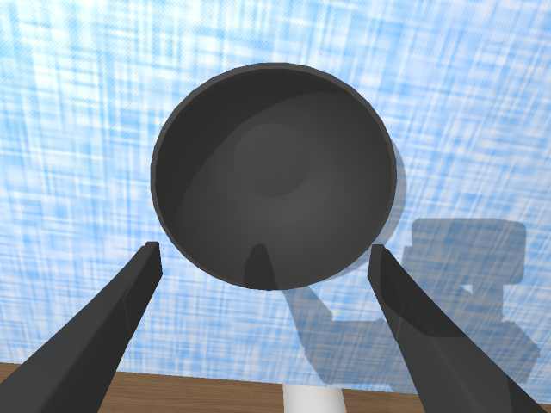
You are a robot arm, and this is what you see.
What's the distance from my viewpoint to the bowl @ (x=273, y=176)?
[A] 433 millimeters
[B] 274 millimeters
B
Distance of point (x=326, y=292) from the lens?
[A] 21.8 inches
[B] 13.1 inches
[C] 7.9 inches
B
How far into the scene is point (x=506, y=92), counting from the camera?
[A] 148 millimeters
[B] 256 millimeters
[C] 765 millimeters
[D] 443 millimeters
B
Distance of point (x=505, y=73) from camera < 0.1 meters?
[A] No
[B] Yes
A
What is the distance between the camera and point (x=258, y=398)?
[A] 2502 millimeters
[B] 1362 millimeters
B
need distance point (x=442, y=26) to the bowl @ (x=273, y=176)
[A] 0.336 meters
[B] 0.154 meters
B
